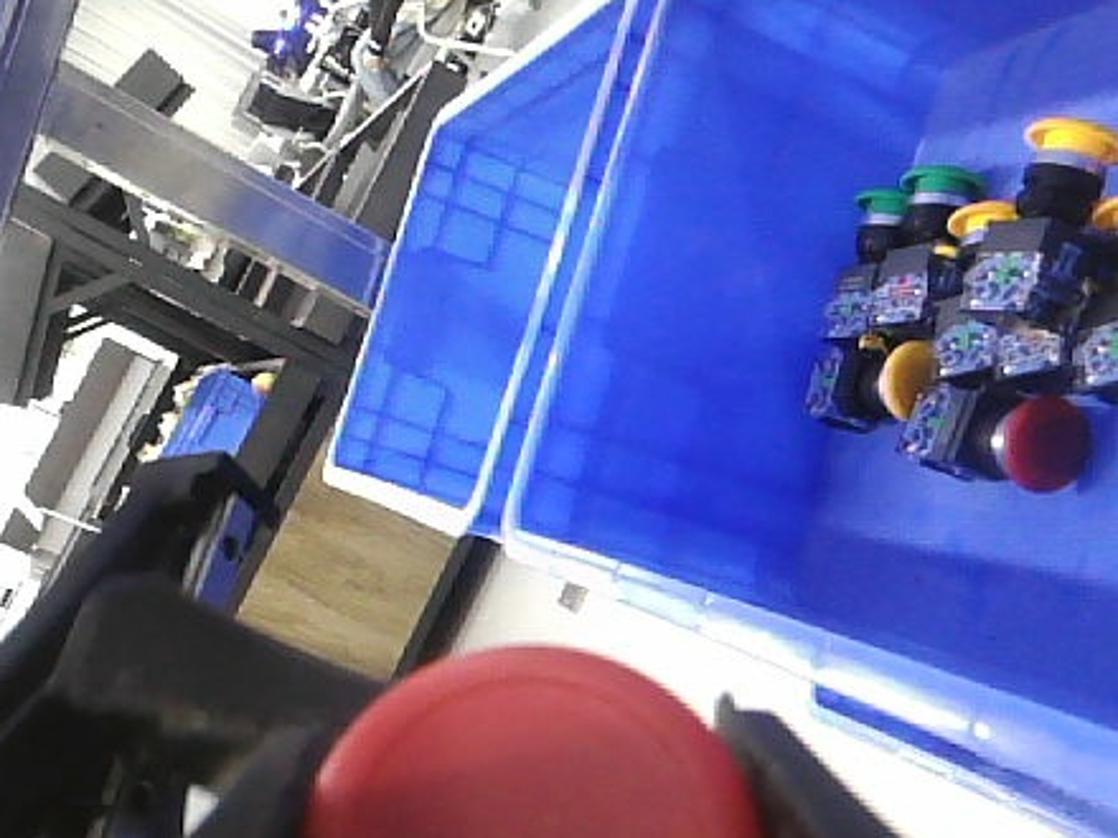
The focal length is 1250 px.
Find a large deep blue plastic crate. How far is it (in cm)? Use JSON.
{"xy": [511, 176], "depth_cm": 104.5}
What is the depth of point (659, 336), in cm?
61.6
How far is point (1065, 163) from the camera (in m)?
0.477
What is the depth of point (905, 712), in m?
0.315
